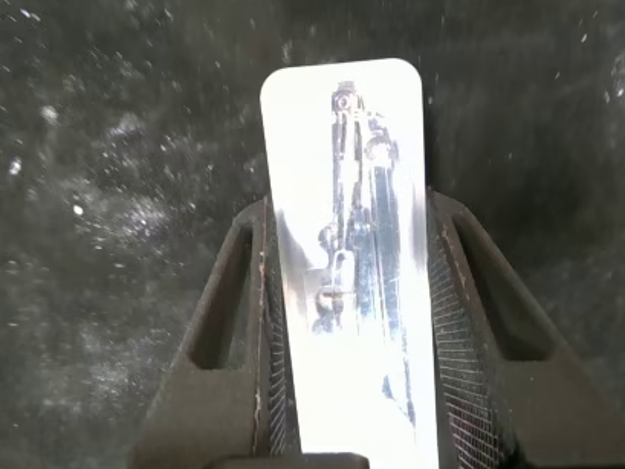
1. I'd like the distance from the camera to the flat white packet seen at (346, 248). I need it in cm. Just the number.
11.7
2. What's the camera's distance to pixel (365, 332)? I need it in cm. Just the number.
12.1
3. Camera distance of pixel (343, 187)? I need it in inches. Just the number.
4.5
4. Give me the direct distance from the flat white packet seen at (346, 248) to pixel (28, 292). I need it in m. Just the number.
0.084
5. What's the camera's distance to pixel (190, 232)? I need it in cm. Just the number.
12.7
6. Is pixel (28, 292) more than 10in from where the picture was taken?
no
